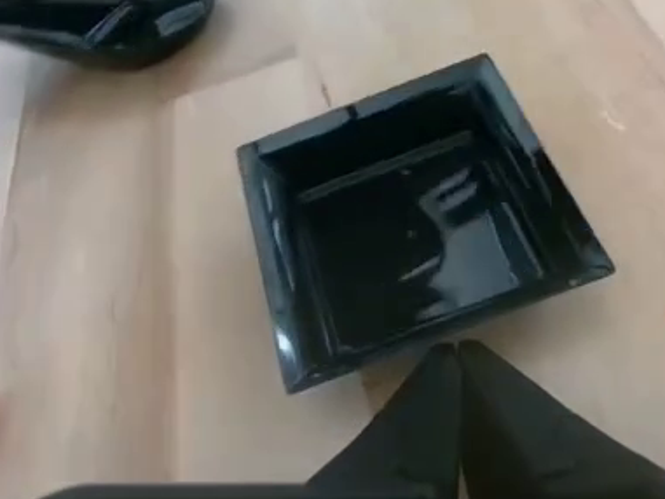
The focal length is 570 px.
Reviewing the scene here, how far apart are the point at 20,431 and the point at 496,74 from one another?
134 mm

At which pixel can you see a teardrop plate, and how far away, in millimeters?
(82, 14), 184 millimeters

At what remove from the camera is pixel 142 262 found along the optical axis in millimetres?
150

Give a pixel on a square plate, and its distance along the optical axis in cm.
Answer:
(412, 222), 12.6 cm

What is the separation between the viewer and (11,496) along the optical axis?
0.421ft

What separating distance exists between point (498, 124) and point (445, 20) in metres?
0.054

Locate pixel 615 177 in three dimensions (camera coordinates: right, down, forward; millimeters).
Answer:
(63, -16, 120)

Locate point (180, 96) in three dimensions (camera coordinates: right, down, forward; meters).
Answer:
(-0.045, -0.046, 0.179)

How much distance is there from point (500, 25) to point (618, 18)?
0.102 ft

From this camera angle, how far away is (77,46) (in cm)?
18.0

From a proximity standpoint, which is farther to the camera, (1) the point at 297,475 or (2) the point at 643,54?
(2) the point at 643,54

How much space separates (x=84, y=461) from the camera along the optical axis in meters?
0.127

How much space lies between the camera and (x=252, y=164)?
5.25 inches

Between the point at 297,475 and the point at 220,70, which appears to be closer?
the point at 297,475

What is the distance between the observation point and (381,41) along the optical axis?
165 millimetres

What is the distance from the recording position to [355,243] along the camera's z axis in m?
0.128

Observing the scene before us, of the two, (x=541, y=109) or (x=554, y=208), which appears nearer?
(x=554, y=208)

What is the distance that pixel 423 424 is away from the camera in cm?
6.9
